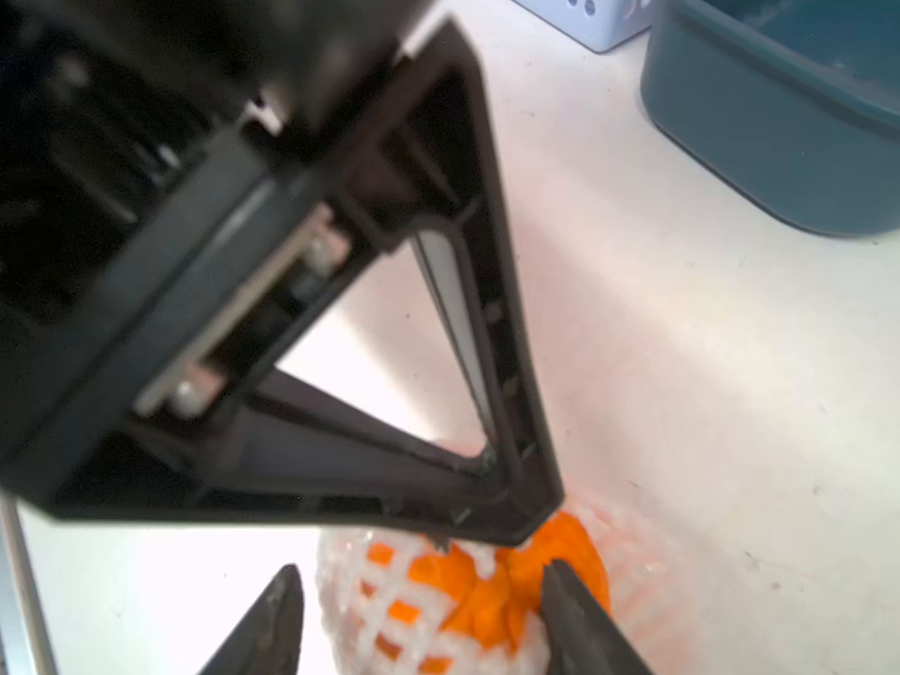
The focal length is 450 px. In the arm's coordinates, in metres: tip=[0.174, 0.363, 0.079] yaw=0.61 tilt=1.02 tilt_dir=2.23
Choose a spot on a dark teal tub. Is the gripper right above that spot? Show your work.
Dark teal tub: pixel (862, 59)
Where the gripper would land: (430, 588)
Gap right in the image ≈ 0.242 m
Gap up in the image ≈ 0.252 m
Image right, in the arm's axes = (cos(yaw), sin(yaw)) = (cos(0.61), sin(0.61)) = (0.820, 0.573)
Image up, in the arm's axes = (-sin(yaw), cos(yaw)) = (-0.573, 0.820)
Move = gap right × image right + gap up × image up = 0.242 × (0.820, 0.573) + 0.252 × (-0.573, 0.820) = (0.054, 0.345) m
New position = tip + move = (0.174, 0.363) + (0.054, 0.345) = (0.228, 0.708) m
Distance to move = √(0.054² + 0.345²) = 0.349 m
Lined up (within 0.02 m)? 0.349 ≥ 0.02, so no
